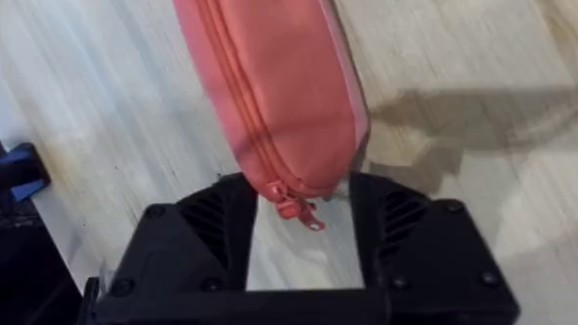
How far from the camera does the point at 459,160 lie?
22.1cm

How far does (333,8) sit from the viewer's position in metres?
0.23

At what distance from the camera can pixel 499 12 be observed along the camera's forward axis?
197mm

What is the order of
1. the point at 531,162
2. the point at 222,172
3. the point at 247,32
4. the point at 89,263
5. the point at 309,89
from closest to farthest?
the point at 247,32, the point at 309,89, the point at 531,162, the point at 222,172, the point at 89,263

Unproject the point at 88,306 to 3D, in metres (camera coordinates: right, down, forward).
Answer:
(-0.188, 0.135, 0.346)

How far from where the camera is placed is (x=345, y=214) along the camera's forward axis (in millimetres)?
256

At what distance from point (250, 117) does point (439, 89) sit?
4.83 inches

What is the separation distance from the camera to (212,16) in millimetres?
159

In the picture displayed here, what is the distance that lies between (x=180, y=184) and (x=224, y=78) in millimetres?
163

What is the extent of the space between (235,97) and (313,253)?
151 mm

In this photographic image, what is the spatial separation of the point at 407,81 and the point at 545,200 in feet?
0.35

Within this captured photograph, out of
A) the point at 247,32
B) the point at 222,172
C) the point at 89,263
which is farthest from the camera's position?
the point at 89,263

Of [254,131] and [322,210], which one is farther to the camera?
[322,210]

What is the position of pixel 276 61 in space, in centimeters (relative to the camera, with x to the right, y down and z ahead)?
(-0.6, -4.8, 17.2)

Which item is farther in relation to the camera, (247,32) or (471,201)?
(471,201)

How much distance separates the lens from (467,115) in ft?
0.70

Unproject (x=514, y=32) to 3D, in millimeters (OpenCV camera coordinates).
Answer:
(127, -73, 196)

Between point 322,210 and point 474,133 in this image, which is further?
point 322,210

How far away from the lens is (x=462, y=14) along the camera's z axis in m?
0.20

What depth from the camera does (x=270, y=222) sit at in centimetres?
27.9

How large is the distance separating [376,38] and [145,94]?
0.617 feet

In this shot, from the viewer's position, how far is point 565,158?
20.0 cm

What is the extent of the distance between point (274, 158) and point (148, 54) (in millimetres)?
173
